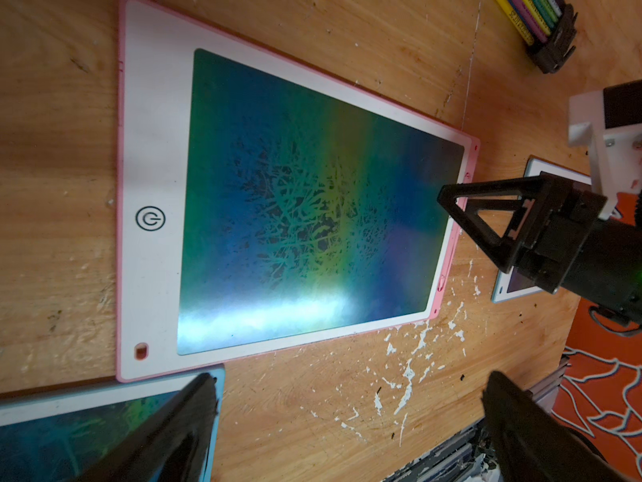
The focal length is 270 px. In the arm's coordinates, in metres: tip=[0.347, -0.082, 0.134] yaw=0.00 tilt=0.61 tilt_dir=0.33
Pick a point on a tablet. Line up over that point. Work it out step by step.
Tablet: at (288, 239)
Spot straight below the gripper: (258, 273)
Error right in the image ≈ 0.023 m
Error up in the image ≈ 0.018 m
Image right, in the arm's axes = (cos(yaw), sin(yaw)) = (cos(0.00), sin(0.00)) = (1.000, 0.000)
Image up, in the arm's axes = (-sin(yaw), cos(yaw)) = (0.000, 1.000)
Move = error right * image right + error up * image up = 0.023 * (1.000, 0.000) + 0.018 * (0.000, 1.000) = (0.023, 0.018) m
Goal = tip + move = (0.347, -0.082) + (0.023, 0.018) = (0.370, -0.064) m
Distance to move = sqrt(0.023^2 + 0.018^2) = 0.029 m
Lined up before moving (within 0.02 m)? 0.029 >= 0.02, so no
